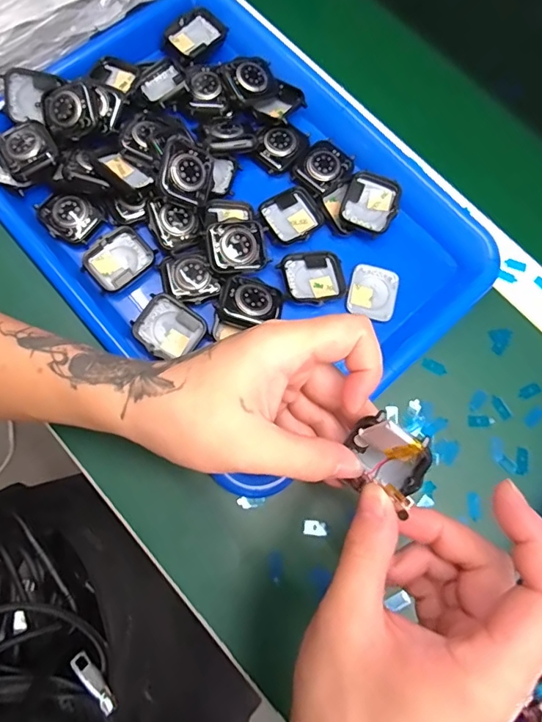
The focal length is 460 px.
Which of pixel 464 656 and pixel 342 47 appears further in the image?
pixel 342 47

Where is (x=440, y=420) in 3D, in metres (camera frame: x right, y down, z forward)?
(0.115, 0.039, 0.330)

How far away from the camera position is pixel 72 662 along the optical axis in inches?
13.24

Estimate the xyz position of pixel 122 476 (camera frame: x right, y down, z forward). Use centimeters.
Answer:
(-9.5, 7.3, 29.8)

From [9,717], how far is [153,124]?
0.40 metres

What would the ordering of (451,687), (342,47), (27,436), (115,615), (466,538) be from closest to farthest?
1. (451,687)
2. (466,538)
3. (115,615)
4. (342,47)
5. (27,436)

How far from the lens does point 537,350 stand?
1.133 ft

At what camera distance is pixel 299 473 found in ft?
0.74

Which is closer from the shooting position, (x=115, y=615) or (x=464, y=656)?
(x=464, y=656)

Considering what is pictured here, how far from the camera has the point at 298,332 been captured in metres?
0.21

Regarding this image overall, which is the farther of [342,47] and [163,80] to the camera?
[342,47]

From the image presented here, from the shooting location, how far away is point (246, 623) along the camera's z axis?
0.29 m

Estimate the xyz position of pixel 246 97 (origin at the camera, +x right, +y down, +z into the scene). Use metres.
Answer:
(-0.018, -0.200, 0.333)

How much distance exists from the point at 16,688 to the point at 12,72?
1.369 feet

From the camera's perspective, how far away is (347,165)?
344 mm

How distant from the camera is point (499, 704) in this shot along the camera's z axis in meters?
0.18

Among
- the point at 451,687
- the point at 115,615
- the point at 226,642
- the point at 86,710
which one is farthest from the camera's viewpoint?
the point at 115,615

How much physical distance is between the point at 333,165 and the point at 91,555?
1.178 ft

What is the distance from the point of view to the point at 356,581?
0.695ft

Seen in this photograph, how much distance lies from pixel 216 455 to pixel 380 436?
75mm

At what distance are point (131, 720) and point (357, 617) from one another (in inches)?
9.87

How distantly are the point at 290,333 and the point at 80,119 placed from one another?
232 millimetres

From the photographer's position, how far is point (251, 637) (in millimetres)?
292
